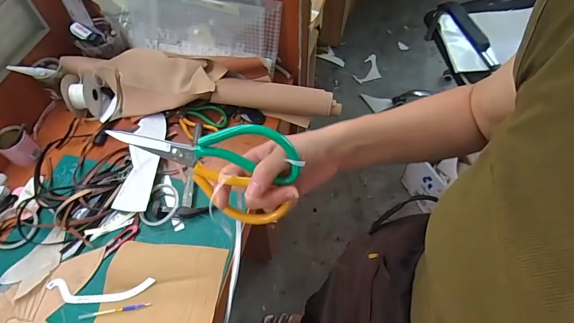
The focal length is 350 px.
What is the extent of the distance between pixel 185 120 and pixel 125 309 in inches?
16.22

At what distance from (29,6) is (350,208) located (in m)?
1.199

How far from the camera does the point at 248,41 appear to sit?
31.88 inches

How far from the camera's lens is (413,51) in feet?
6.317

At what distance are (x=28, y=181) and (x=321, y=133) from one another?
2.312 feet

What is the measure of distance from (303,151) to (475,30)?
103.9 cm

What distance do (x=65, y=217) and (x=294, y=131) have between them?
1.701 feet

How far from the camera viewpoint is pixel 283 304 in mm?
1326

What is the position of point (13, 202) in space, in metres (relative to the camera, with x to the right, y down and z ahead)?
(-0.565, 0.084, 0.715)

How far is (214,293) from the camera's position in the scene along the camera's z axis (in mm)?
635

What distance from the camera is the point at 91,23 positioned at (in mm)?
854

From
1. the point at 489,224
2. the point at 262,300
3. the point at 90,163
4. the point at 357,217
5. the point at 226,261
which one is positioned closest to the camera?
the point at 489,224

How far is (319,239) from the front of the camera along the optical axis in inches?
55.44

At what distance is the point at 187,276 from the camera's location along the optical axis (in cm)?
65.1

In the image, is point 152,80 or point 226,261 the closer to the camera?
point 226,261

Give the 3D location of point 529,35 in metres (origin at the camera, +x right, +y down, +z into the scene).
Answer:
(0.165, -0.087, 0.242)

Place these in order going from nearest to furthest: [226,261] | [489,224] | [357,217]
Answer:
[489,224] < [226,261] < [357,217]

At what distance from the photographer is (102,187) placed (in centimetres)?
70.0

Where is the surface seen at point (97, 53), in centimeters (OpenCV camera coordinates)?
(-47.0, -26.7, 85.5)

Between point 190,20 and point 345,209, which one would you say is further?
point 345,209

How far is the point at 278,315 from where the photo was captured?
127.1cm

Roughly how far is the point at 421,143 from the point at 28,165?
2.666 ft
